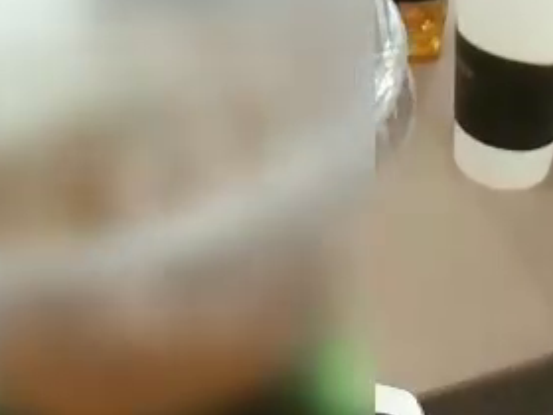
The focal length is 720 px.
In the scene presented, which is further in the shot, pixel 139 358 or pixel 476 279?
pixel 476 279

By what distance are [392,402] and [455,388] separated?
0.172 metres

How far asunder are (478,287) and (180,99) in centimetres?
30.4

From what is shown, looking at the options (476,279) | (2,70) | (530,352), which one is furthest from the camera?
(476,279)

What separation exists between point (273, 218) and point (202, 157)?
1.1 centimetres

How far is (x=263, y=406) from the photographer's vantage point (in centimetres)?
9.2

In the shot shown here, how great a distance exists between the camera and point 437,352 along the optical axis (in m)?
0.326

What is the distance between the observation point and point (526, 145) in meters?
0.385

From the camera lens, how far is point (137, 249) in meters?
0.081

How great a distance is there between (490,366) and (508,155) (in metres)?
0.129

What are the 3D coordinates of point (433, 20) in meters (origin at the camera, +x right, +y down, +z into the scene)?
(0.115, -0.131, 0.495)

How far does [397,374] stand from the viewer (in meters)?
0.317

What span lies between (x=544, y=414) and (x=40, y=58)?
279 millimetres

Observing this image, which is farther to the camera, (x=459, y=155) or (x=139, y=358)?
(x=459, y=155)

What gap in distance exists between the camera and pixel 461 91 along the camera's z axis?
0.390 metres

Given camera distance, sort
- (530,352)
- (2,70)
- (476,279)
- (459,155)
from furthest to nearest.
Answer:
(459,155) → (476,279) → (530,352) → (2,70)

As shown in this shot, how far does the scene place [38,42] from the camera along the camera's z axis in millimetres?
74

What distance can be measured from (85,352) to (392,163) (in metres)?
0.364

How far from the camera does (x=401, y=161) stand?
432 mm

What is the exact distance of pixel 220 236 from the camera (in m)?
0.083

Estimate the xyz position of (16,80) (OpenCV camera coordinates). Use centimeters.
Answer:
(-2.8, -1.4, 7.4)

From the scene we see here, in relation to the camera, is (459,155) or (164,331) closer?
(164,331)

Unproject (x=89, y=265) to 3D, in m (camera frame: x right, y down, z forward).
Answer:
(-0.021, 0.007, 0.080)
